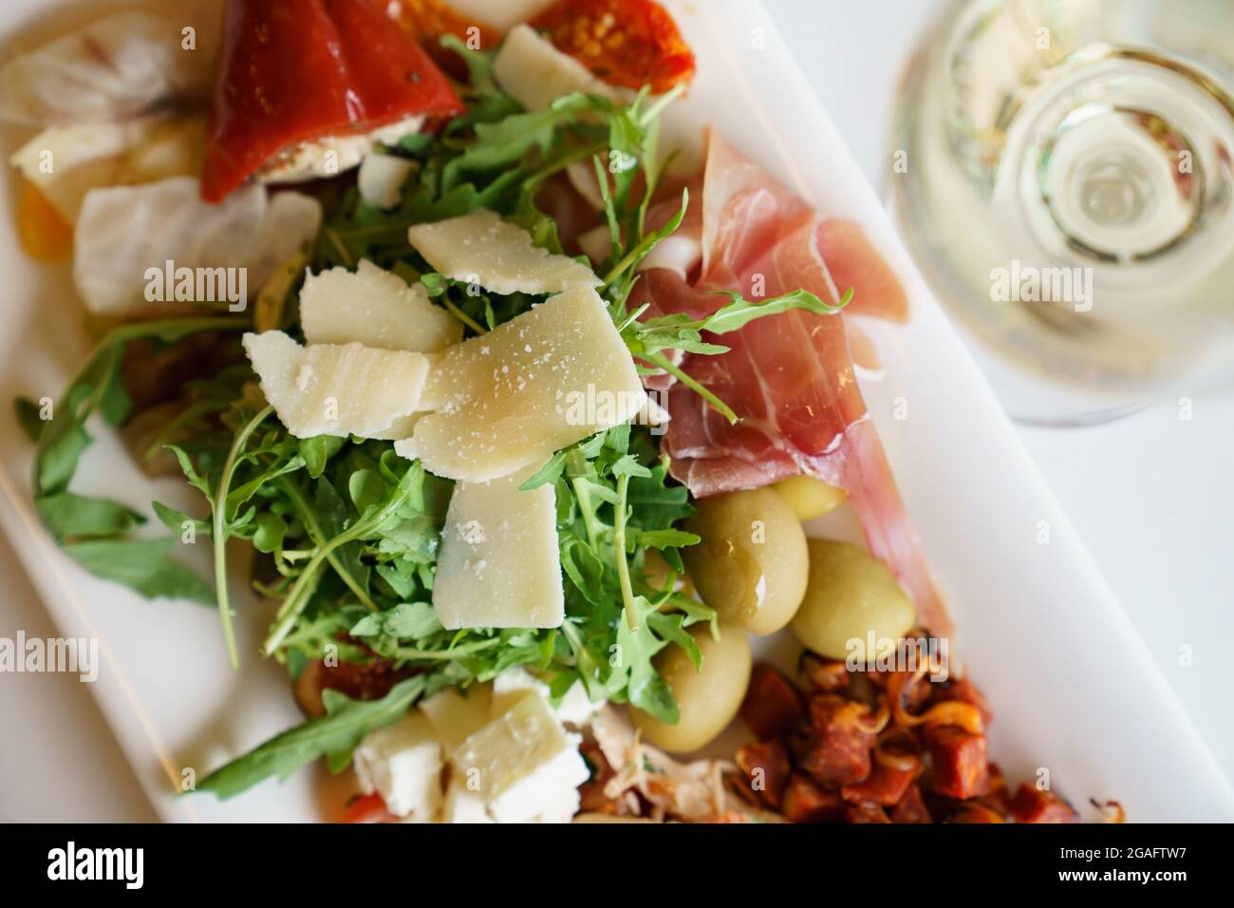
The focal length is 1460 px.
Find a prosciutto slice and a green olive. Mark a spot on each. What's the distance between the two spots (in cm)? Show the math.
Prosciutto slice: pixel (788, 360), depth ≈ 27.2 cm
Green olive: pixel (748, 558), depth ≈ 27.4 cm
Difference across the image ≈ 3.8 cm
Depth difference = 27.4 - 27.2 = 0.2 cm
Distance = √(difference across the image² + depth difference²) = √(3.8² + 0.2²) = 3.8 cm
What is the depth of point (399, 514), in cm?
25.6
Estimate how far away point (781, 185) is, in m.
0.28
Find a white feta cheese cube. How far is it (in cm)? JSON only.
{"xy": [525, 764], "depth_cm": 27.8}
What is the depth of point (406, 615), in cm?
26.6
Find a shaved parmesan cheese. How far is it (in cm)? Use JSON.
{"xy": [526, 390], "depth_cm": 24.7}
